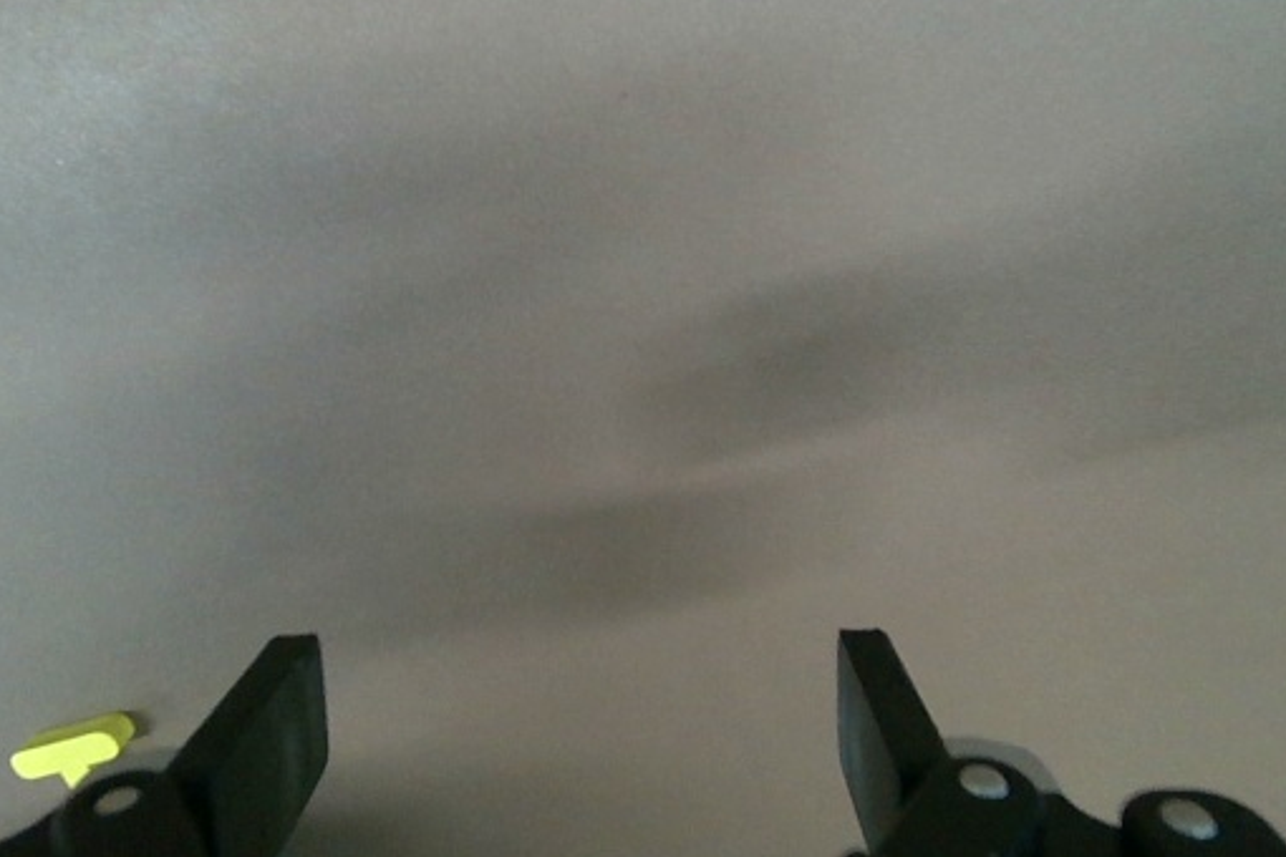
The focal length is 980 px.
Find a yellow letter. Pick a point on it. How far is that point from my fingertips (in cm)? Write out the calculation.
Where the fingertips would meet: pixel (582, 654), depth ≈ 16.4 cm
Yellow letter: pixel (74, 749), depth ≈ 25.3 cm
Ahead = object depth - fingertip depth = 25.3 - 16.4 = 8.9 cm
Right of the fingertips ≈ -13.9 cm
Down from the fingertips ≈ 5.8 cm
Total distance = √(ahead² + right² + down²) = √(8.9² + (-13.9)² + 5.8²) = 17.5 cm
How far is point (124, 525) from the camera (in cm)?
24.0
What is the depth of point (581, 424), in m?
0.224
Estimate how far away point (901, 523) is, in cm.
22.8
